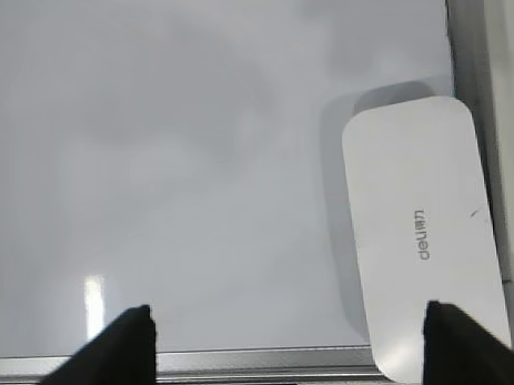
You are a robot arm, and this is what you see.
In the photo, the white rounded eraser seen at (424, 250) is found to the right of the gripper.
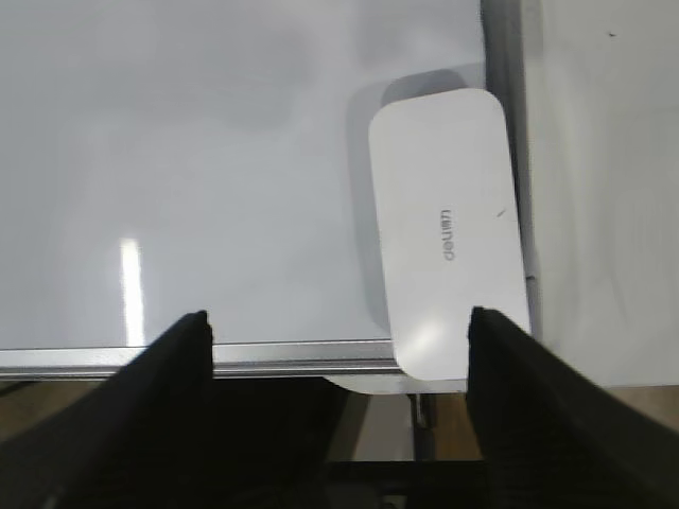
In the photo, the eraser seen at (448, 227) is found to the right of the gripper.
